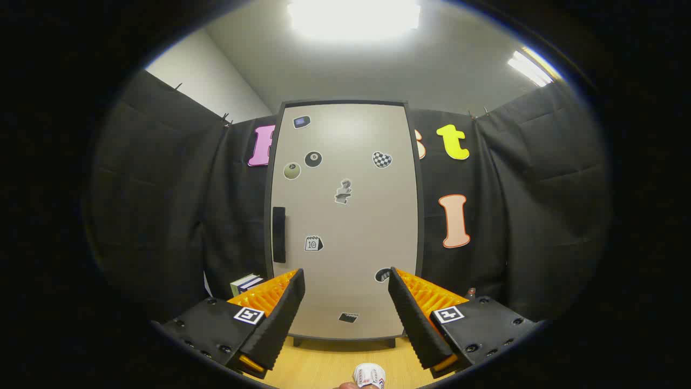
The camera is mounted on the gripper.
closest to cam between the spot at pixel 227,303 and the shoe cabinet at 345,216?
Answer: The spot at pixel 227,303
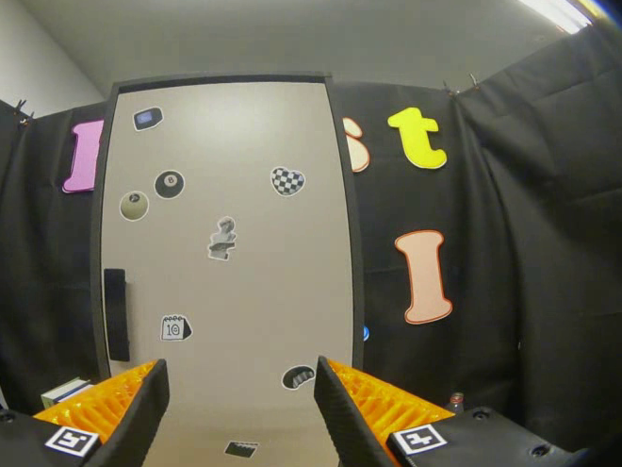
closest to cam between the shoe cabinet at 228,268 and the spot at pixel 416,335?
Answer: The shoe cabinet at 228,268
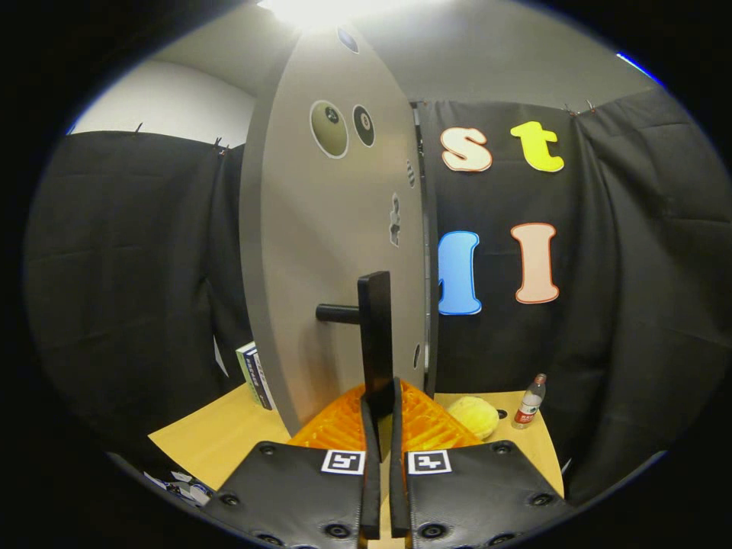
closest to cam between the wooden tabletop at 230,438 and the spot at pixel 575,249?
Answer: The wooden tabletop at 230,438
